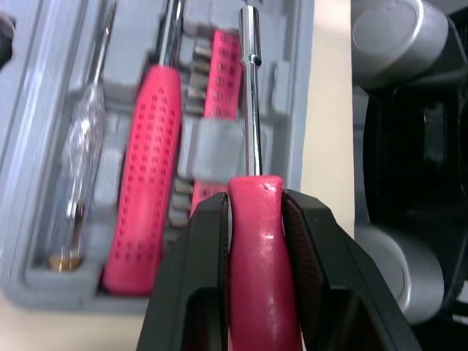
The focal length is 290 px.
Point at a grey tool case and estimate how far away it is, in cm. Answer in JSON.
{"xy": [44, 78], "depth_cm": 11.9}
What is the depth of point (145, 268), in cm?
12.0
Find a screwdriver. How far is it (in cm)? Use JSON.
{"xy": [130, 270], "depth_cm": 11.8}
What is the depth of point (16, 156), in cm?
11.2
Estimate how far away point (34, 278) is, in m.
0.108
